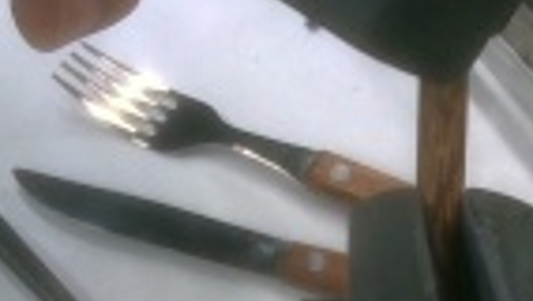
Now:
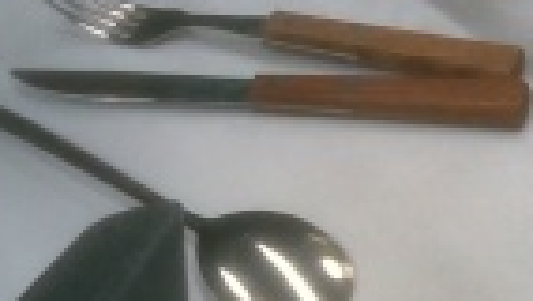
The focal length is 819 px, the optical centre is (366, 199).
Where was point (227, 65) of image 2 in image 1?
[264, 211]
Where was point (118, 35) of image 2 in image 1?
[141, 130]
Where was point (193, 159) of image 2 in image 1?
out of view
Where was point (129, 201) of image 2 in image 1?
out of view
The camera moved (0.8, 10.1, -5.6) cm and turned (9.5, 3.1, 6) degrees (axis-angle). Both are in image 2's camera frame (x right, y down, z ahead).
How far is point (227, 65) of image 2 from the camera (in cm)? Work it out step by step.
Same point in image 1: (264, 211)
Lens distortion: small
Corrected for the turn = (264, 211) rotated by (-9.5, -3.1, -6) degrees = (226, 362)
Disparity in y = 362 − 65 = 297 px
Pixels from centre = 362 − 199 = 163 px
Depth = (focal length × move down − pixels from centre × move ahead) / disparity = (819 × 10.1 − 163 × (-5.6)) / 297 = (8271.9 − (-912.8)) / 297 = 9184.7 / 297 = 30.9 cm
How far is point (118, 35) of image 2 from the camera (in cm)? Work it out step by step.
Same point in image 1: (141, 130)
Lens distortion: small
Corrected for the turn = (141, 130) rotated by (-9.5, -3.1, -6) degrees = (93, 293)
Disparity in y = 293 − 35 = 258 px
Pixels from centre = 293 − 199 = 94 px
Depth = (focal length × move down − pixels from centre × move ahead) / disparity = (819 × 10.1 − 94 × (-5.6)) / 258 = (8271.9 − (-526.4)) / 258 = 8798.3 / 258 = 34.1 cm
